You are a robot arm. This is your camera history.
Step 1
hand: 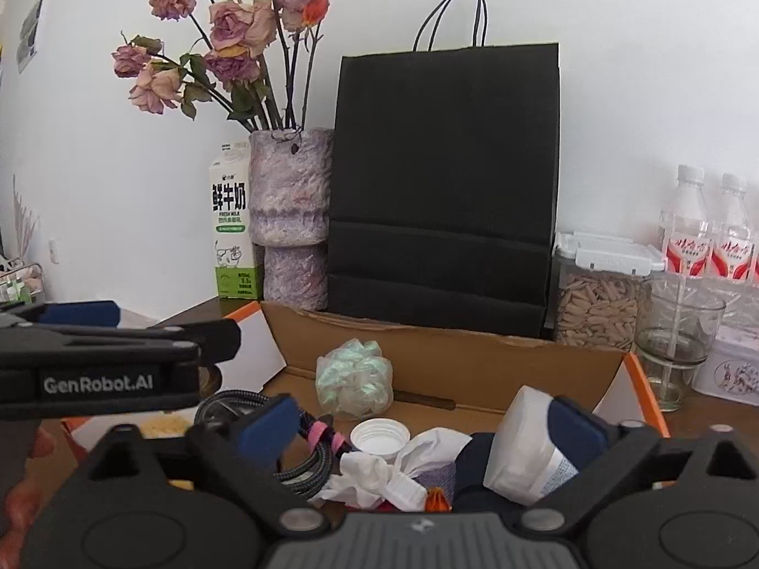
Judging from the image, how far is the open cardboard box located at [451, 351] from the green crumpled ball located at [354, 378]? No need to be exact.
roughly 80mm
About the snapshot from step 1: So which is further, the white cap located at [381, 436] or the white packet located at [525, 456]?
the white cap
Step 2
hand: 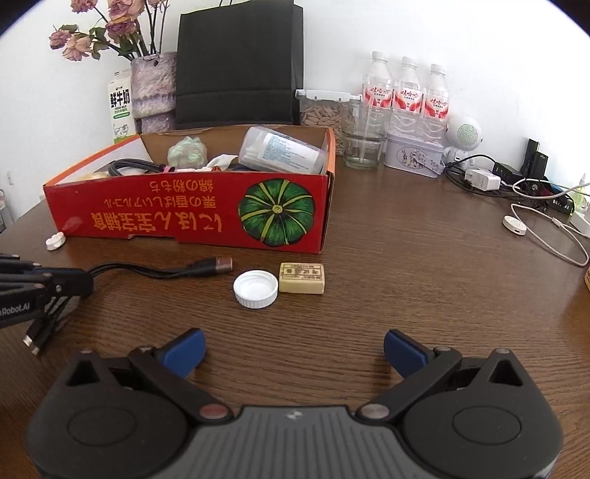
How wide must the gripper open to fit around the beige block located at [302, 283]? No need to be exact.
roughly 32mm
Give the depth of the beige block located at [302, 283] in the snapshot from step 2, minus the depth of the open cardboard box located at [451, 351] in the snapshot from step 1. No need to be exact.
-137mm
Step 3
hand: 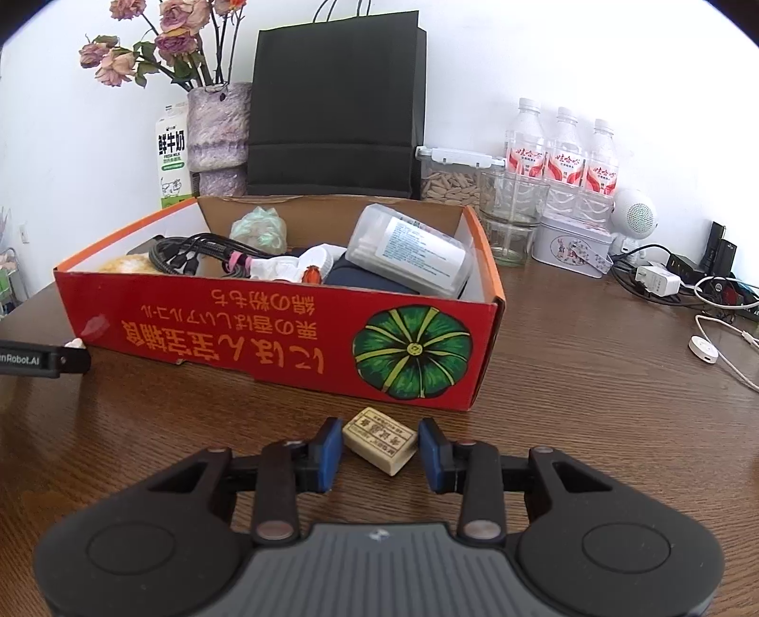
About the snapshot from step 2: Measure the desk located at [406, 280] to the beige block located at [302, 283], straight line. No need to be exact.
roughly 87mm
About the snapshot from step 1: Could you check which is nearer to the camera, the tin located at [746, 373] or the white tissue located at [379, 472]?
the white tissue
